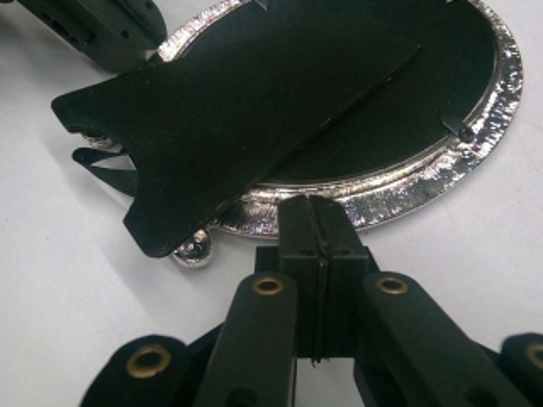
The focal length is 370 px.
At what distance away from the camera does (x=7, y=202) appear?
0.117m

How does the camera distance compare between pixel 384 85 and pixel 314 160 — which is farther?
pixel 384 85

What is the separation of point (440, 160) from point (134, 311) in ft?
0.346

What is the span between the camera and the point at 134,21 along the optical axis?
13.5 centimetres

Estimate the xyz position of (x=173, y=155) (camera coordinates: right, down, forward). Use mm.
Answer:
(-25, -12, 95)

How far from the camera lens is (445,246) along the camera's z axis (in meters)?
0.115

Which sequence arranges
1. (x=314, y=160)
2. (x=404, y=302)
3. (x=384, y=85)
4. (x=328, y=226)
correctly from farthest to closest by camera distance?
(x=384, y=85) → (x=314, y=160) → (x=328, y=226) → (x=404, y=302)

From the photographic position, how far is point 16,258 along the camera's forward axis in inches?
4.24

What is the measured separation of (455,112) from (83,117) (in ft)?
0.392

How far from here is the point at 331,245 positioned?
7.5 centimetres

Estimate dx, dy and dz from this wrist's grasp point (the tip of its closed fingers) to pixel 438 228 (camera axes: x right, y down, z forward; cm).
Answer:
(4.4, 0.2, 0.6)

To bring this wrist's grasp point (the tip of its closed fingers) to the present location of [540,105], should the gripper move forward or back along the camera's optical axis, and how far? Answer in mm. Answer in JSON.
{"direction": "forward", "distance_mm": 37}

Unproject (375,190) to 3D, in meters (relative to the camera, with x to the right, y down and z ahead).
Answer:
(0.030, -0.004, 0.107)

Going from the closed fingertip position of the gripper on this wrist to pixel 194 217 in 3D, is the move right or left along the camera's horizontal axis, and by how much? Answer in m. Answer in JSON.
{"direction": "left", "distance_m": 0.029}

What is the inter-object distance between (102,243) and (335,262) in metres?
0.075

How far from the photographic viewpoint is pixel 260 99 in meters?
0.112

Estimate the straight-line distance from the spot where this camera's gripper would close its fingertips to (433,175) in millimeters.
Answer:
47

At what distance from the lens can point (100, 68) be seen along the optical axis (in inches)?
5.89

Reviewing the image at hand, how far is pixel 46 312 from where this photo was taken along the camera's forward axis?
0.329 ft

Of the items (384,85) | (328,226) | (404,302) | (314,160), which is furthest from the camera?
(384,85)

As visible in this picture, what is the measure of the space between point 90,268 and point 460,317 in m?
0.107

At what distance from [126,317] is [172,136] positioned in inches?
2.00

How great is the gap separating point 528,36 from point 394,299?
0.582 feet

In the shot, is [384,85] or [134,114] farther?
[384,85]

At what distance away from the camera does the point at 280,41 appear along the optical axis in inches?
5.55

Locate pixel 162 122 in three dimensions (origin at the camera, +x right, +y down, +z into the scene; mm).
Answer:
(-30, -22, 100)

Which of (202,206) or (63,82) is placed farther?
(63,82)
